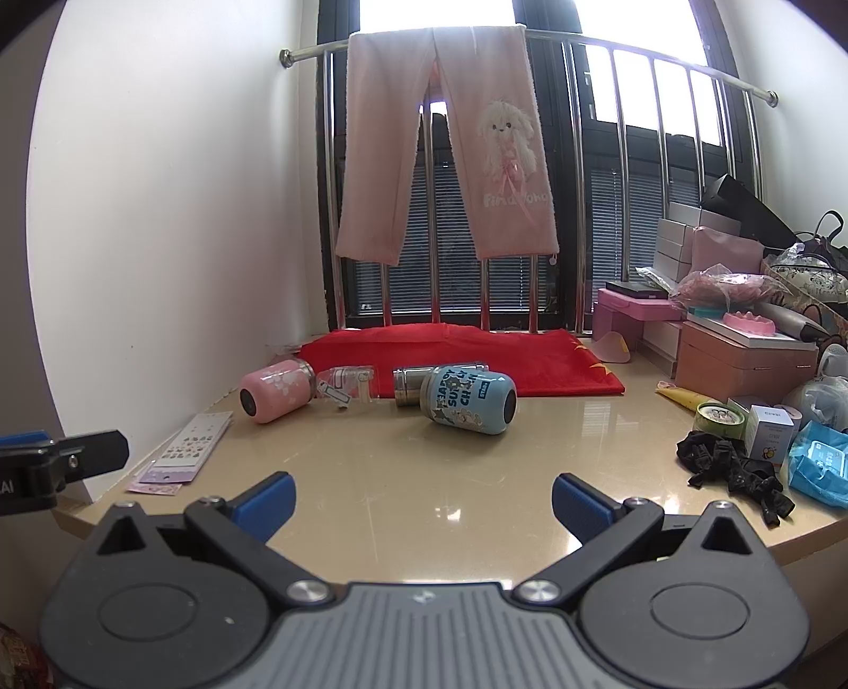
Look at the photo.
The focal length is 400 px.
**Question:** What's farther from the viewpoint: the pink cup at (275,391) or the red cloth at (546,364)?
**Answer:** The red cloth

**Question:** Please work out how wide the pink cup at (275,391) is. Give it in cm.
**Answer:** 8.1 cm

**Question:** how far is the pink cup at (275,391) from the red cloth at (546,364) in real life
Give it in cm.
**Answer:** 52.1 cm

